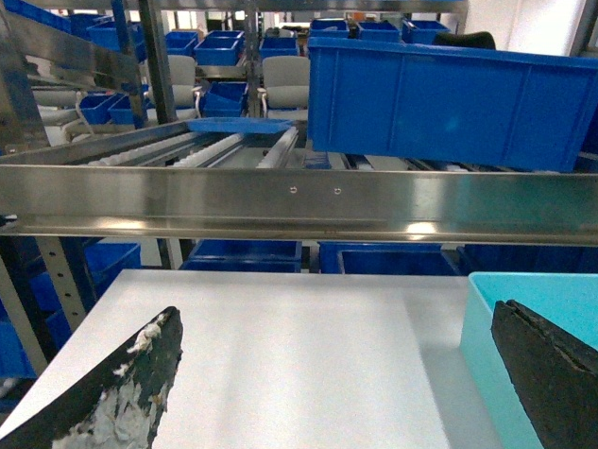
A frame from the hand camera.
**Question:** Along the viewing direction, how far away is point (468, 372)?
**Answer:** That's 43.2 centimetres.

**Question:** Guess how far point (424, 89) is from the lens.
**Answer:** Maybe 60.5 centimetres.

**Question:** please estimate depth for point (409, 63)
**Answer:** 59.1 centimetres, roughly.

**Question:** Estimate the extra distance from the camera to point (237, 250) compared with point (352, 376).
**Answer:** 86.6 centimetres more distance.

